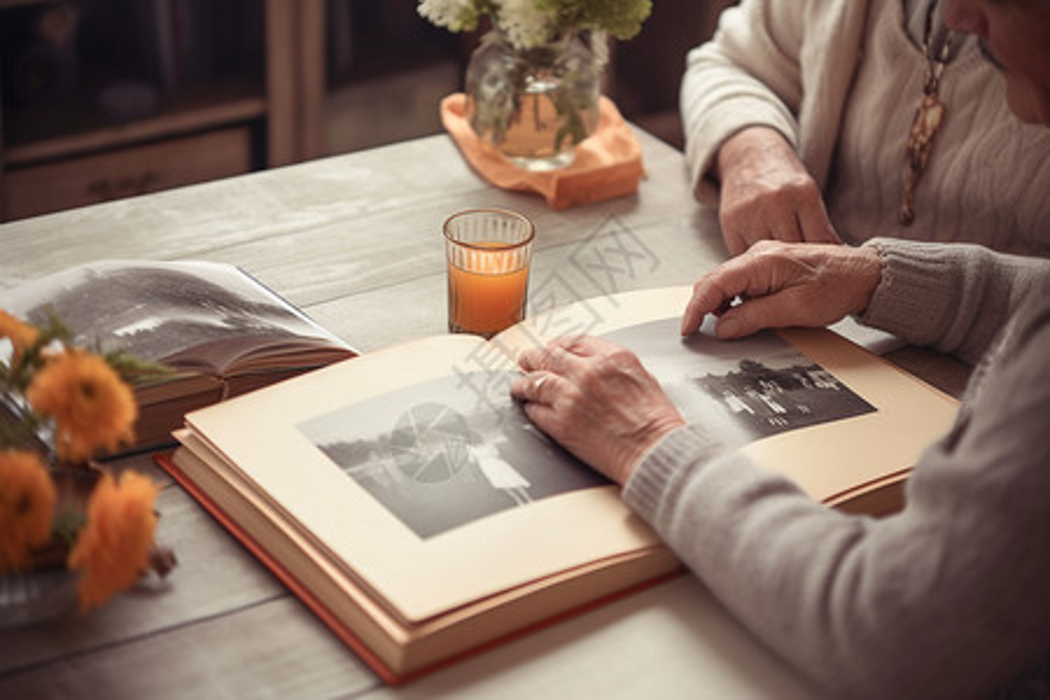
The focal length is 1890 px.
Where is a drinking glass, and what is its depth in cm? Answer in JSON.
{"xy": [486, 269], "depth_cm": 138.6}
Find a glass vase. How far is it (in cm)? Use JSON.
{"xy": [535, 96], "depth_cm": 161.1}
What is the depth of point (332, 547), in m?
1.146
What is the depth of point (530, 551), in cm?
115.1
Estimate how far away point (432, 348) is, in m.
1.317
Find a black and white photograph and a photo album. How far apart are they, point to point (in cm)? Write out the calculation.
Black and white photograph: pixel (446, 453), depth ≈ 122.0 cm
Photo album: pixel (495, 491), depth ≈ 119.5 cm
Gap across the image ≈ 3.9 cm
Depth gap = 122.0 - 119.5 = 2.5 cm
Straight-line distance = √(gap across the image² + depth gap²) = √(3.9² + 2.5²) = 4.6 cm
